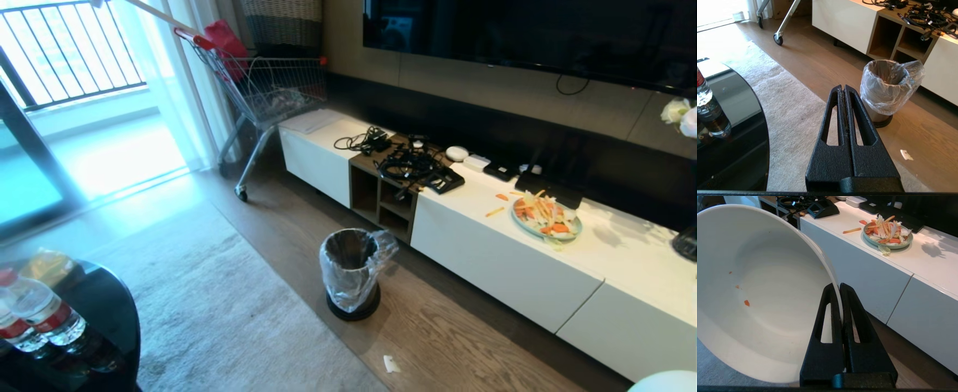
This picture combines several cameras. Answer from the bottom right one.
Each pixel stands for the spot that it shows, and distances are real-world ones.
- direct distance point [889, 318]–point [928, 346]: 0.18m
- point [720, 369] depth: 0.74m
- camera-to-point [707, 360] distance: 0.76m
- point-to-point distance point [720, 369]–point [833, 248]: 0.72m
